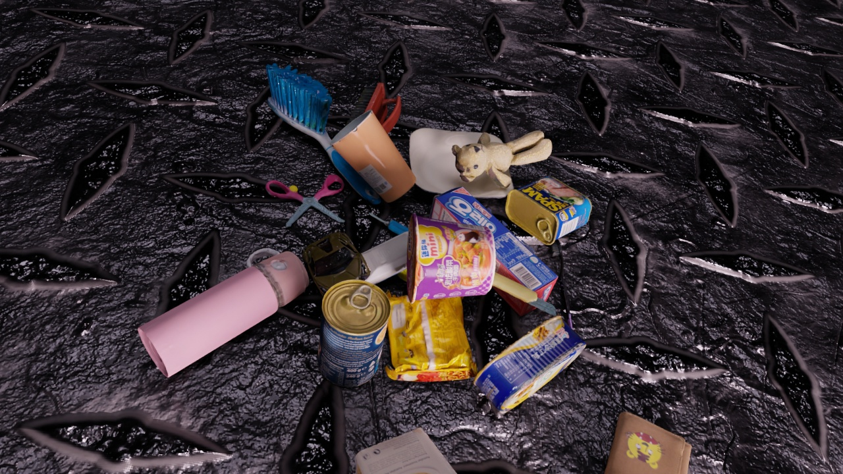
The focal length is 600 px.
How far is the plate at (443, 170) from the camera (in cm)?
98.1
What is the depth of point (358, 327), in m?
0.655
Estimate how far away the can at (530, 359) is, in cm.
72.2
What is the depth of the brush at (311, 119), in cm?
97.0
